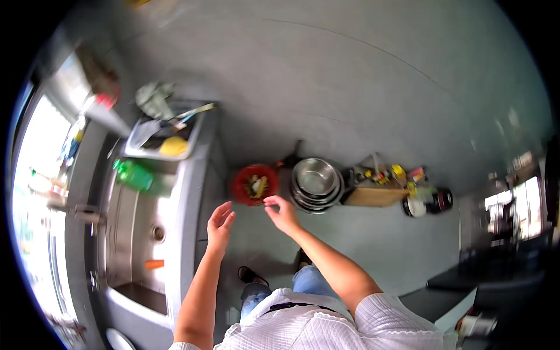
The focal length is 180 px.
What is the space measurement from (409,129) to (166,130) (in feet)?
4.132

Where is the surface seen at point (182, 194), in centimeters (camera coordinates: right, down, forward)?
(-37.3, 4.6, 57.1)

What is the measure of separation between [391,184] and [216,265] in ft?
4.327

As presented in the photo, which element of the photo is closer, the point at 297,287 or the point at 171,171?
the point at 297,287

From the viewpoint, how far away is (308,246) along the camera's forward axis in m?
0.423

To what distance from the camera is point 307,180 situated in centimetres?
115.7

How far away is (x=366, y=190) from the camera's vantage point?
117.8 cm

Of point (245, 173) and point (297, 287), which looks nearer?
point (297, 287)

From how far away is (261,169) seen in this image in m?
1.183

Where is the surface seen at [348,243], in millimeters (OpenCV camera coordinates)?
(531, 529, 1400)

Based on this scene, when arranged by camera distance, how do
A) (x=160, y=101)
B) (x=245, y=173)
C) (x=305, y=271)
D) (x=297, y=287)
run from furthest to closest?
(x=245, y=173)
(x=305, y=271)
(x=297, y=287)
(x=160, y=101)

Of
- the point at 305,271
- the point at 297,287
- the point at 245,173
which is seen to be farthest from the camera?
the point at 245,173

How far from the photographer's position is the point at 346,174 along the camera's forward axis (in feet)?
3.980

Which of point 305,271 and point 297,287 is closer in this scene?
point 297,287

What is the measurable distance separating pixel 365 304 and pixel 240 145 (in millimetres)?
1008

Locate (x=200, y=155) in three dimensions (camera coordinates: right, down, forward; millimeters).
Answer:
(-324, -96, 617)

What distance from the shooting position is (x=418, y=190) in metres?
1.458

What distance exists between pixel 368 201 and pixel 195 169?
1.212m

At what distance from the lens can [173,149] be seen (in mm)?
577

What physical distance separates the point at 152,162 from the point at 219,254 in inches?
28.40

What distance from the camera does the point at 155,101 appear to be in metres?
0.431

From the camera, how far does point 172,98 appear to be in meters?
0.469

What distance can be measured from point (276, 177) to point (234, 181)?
279 mm
